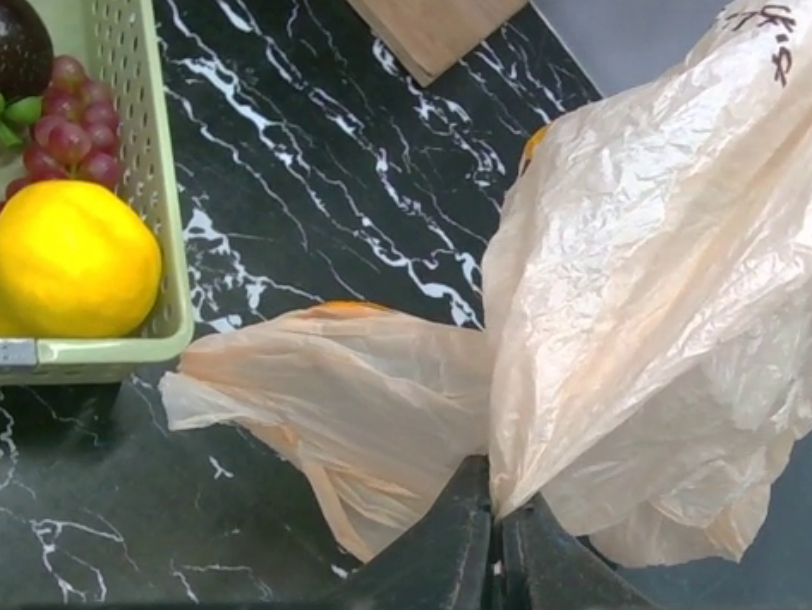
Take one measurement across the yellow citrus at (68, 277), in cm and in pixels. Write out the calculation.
Actual size: about 6.7 cm
Endpoints: (66, 336), (72, 180)
Size in the image = sqrt((72 - 66)^2 + (336 - 180)^2) = 156 px
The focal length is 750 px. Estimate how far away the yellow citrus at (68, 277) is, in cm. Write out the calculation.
Distance = focal length * actual size / size in the image = 750 * 6.7 / 156 = 32.2 cm
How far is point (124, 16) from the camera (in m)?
0.392
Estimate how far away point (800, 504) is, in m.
0.815
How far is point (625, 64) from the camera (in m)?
0.827
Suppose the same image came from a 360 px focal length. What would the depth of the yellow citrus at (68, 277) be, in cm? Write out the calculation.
Distance = focal length * actual size / size in the image = 360 * 6.7 / 156 = 15.5 cm
